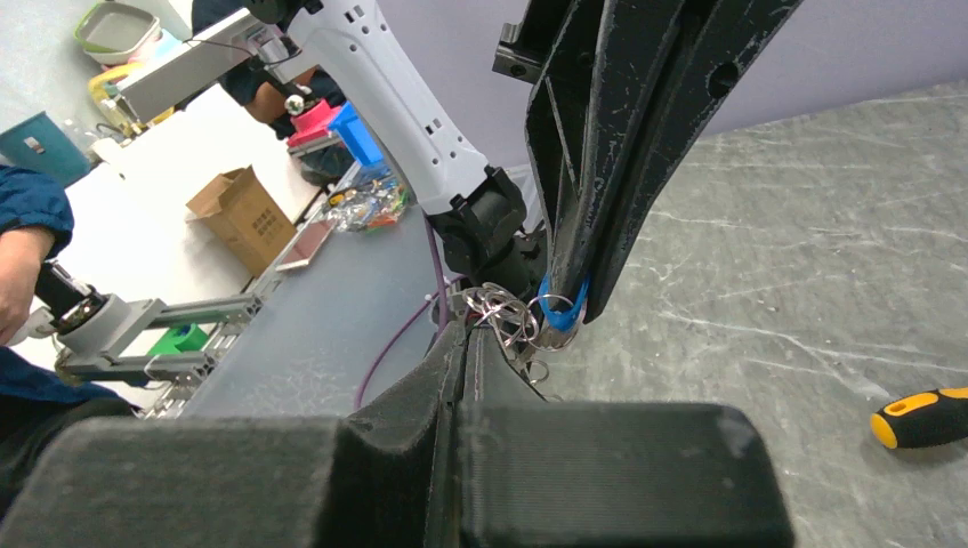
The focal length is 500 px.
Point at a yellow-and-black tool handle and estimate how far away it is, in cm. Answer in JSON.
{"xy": [922, 421], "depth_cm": 28.6}
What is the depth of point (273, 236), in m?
2.714
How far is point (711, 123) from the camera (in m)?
0.642
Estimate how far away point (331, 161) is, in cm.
145.0
